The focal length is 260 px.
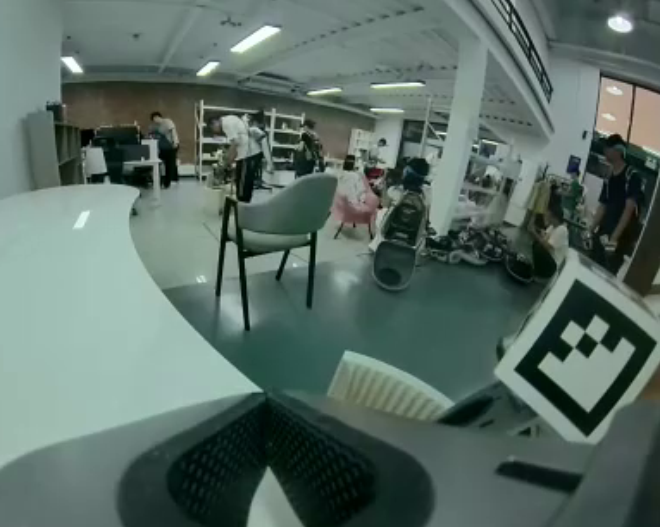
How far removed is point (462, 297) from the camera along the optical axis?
6.944 feet

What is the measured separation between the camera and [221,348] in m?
1.080

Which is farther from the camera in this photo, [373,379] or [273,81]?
[273,81]

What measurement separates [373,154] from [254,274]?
4535mm

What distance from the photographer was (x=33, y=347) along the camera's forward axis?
0.107 meters

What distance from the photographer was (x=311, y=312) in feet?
4.945

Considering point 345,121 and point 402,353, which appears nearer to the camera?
point 402,353

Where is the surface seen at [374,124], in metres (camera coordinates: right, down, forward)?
(1.106, -3.093, 5.617)

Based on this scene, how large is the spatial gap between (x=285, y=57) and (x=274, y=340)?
4897 millimetres

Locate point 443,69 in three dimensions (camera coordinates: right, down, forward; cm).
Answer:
(215.3, -332.6, 399.6)

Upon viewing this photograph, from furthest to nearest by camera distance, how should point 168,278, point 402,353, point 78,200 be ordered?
point 168,278, point 402,353, point 78,200

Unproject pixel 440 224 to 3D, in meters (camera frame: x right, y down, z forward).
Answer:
(1.337, -0.459, 3.162)

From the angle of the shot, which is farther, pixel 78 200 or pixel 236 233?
pixel 236 233

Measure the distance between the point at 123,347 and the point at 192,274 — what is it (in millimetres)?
1961

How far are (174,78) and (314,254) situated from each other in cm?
553.0

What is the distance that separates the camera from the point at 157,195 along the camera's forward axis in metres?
3.444

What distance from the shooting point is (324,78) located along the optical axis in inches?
200.53

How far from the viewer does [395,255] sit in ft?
6.869

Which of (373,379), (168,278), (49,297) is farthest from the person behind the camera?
(168,278)

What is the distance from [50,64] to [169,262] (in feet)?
5.804

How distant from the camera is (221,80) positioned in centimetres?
463.1

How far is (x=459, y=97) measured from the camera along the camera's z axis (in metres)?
2.614

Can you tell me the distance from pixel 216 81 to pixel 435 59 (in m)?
4.285
